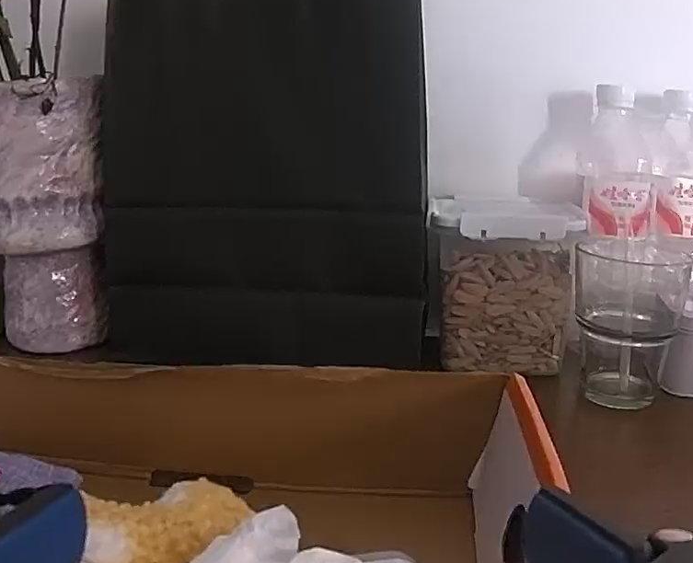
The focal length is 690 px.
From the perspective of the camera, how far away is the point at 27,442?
1.218 ft

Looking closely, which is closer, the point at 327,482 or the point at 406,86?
the point at 327,482

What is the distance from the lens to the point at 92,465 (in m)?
0.368

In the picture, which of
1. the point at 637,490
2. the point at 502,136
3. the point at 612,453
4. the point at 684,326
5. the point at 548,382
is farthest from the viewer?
the point at 502,136

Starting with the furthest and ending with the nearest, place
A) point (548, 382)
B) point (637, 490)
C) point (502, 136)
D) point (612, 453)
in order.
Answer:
point (502, 136) > point (548, 382) > point (612, 453) > point (637, 490)

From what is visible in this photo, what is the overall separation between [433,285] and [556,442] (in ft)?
0.551

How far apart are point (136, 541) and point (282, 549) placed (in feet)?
0.178

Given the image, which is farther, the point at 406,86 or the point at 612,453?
the point at 406,86

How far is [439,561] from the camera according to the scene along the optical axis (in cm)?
29.5

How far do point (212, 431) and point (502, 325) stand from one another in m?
0.249

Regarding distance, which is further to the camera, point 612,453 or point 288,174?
point 288,174

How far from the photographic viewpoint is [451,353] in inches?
20.62

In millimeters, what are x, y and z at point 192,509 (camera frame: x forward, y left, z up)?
(246, 58, -87)

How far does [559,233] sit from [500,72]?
0.175 m

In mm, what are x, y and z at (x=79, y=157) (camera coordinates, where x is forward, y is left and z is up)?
(541, 223, 107)

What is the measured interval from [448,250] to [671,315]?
0.178 meters

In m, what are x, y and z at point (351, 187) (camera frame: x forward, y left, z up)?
(0.497, -0.004, 0.069)

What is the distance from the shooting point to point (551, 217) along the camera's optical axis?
19.07 inches

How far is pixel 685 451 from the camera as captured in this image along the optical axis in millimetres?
392

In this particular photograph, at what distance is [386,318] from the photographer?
20.18 inches

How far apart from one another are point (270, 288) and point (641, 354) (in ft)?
0.931

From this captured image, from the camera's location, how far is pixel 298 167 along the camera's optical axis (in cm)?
50.3

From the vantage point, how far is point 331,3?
1.556 feet
